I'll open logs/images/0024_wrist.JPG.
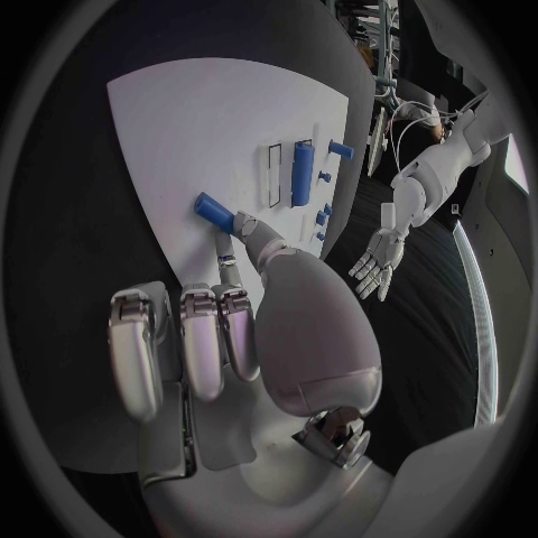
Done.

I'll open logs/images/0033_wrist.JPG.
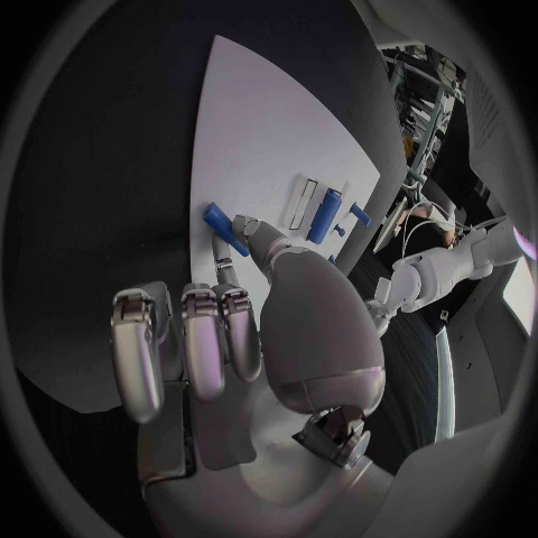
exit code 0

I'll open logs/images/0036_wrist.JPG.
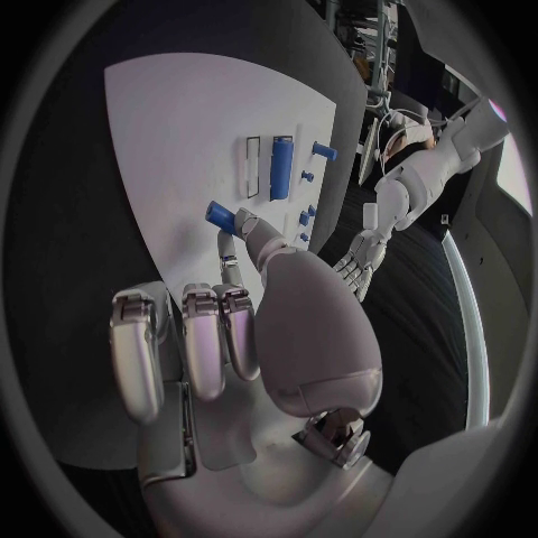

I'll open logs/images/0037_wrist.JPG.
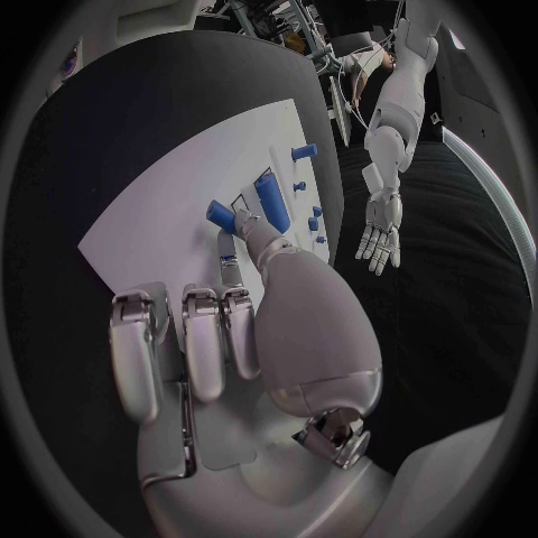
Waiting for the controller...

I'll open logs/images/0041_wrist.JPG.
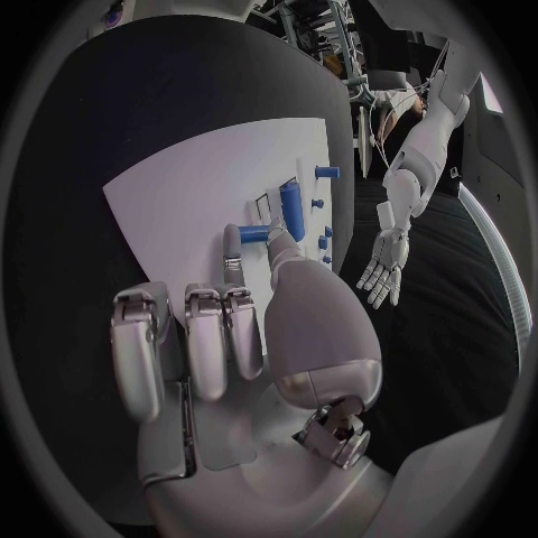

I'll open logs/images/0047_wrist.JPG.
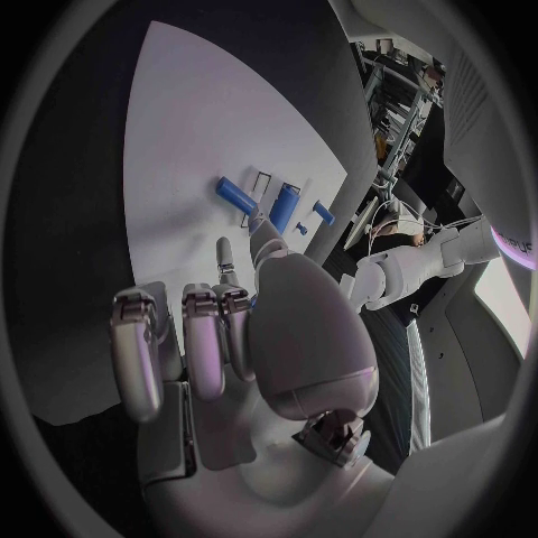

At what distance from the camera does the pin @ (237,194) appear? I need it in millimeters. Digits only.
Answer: 137
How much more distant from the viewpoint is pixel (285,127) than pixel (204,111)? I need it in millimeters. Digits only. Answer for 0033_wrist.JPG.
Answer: 38
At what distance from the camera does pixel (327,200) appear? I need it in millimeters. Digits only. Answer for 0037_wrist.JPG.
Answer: 434
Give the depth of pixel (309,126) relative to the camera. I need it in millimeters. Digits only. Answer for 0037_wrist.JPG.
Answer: 318
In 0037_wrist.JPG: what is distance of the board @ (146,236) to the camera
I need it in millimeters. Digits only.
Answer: 98
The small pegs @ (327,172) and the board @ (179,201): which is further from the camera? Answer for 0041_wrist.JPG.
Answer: small pegs
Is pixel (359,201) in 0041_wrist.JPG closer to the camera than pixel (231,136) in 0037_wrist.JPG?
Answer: No.
